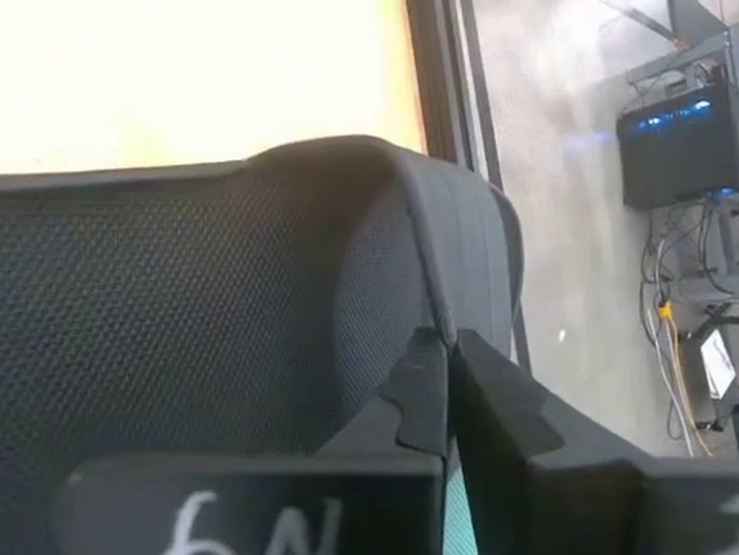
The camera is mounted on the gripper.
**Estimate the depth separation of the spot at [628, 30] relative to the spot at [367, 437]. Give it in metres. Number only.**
2.37

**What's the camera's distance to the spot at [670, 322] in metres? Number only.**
2.34

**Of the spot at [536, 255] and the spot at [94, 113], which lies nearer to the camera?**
spot at [94, 113]

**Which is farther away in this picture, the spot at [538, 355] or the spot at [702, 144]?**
spot at [702, 144]

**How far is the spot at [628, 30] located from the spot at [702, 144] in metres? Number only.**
0.82

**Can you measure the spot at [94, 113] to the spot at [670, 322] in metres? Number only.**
2.69

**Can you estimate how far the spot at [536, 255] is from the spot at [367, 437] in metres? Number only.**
1.78

